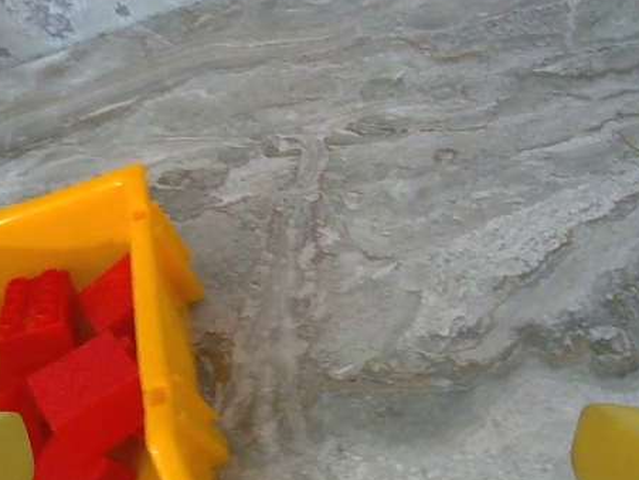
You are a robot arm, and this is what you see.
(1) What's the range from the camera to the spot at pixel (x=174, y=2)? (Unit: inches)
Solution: 19.3 in
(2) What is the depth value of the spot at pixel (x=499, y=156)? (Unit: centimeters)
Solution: 32.7 cm
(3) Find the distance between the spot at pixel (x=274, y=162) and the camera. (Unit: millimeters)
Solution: 358 mm
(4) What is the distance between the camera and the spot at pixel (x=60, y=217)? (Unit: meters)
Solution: 0.265 m
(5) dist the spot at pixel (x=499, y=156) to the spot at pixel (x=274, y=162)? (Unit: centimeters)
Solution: 13.8 cm
